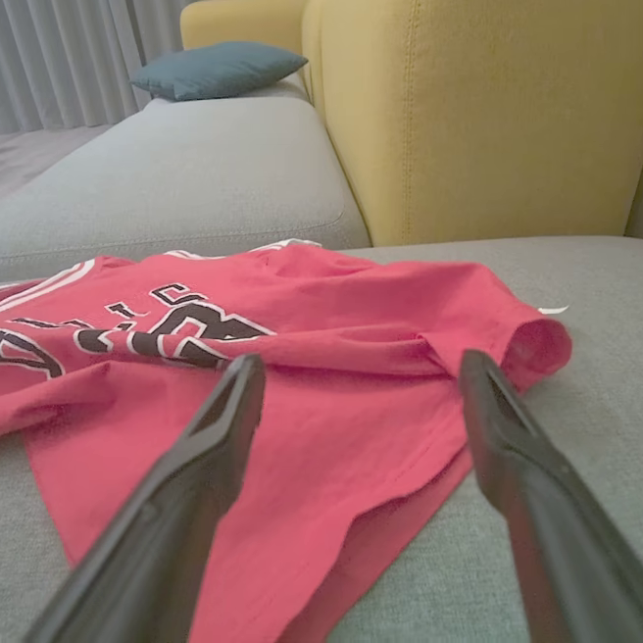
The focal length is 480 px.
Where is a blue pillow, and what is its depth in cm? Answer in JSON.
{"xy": [221, 71], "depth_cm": 151.6}
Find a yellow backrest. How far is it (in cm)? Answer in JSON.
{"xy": [486, 41], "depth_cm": 46.1}
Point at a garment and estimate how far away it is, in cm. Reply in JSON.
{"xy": [73, 357], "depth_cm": 25.2}
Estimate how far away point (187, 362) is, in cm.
24.6
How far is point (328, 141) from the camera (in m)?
1.036
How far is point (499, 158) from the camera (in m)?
0.520
